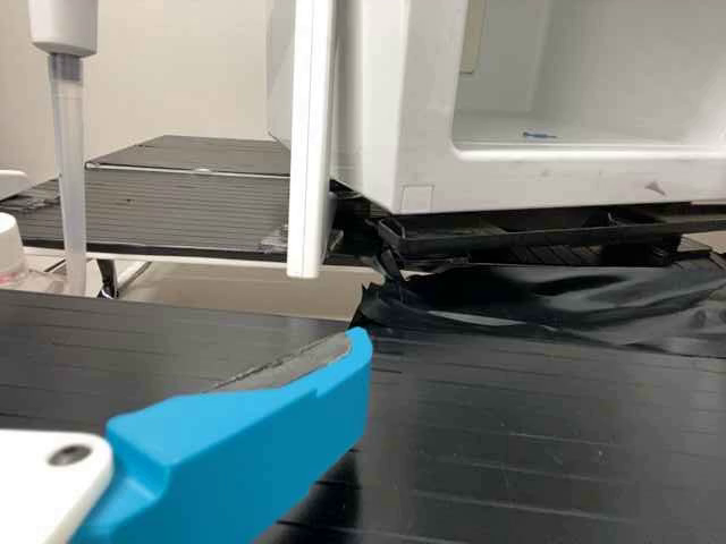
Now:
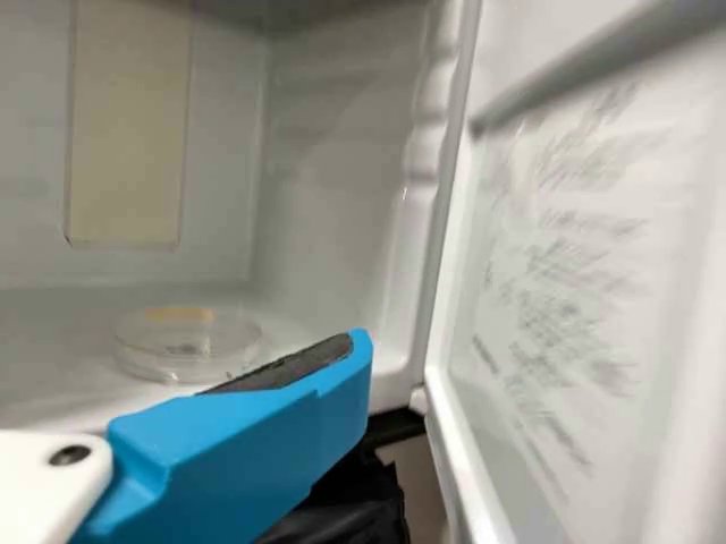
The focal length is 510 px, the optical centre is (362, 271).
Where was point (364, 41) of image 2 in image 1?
out of view
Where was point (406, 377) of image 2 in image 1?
out of view
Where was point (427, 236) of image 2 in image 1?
out of view
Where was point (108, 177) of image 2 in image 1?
out of view
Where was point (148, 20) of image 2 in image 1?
out of view
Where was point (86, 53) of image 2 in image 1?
out of view
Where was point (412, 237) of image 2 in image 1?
out of view
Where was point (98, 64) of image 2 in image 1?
out of view
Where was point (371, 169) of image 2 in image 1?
out of view
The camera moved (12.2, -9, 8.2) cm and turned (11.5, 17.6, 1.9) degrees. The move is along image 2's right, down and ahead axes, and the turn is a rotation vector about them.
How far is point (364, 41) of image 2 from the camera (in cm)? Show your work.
Match in image 1: out of view, so can't triangulate
Depth by eye ≈ 42.1 cm
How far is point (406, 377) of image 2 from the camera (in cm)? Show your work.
Match in image 1: out of view, so can't triangulate
Depth by eye ≈ 37.3 cm
